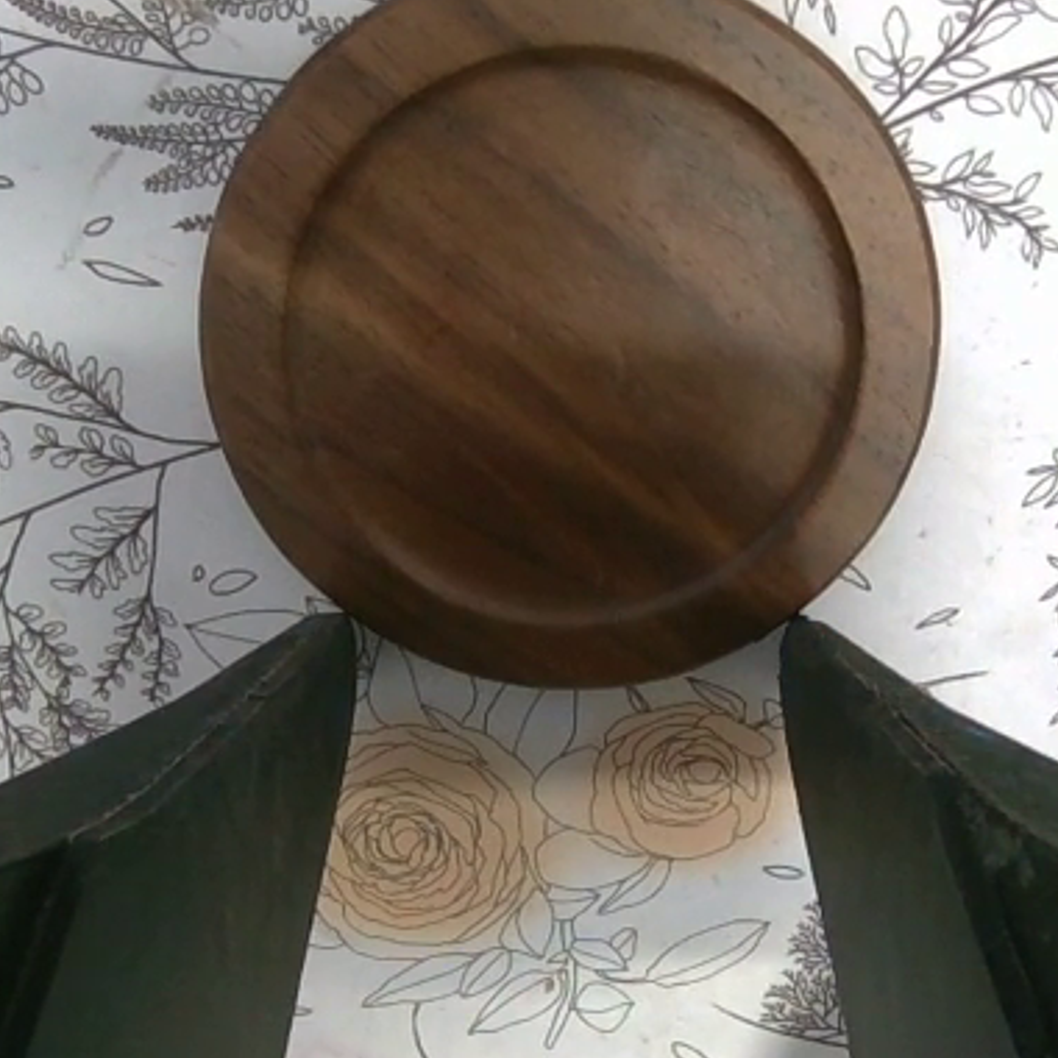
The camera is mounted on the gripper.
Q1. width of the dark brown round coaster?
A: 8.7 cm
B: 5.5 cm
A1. A: 8.7 cm

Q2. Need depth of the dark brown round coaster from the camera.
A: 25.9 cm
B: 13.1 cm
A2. B: 13.1 cm

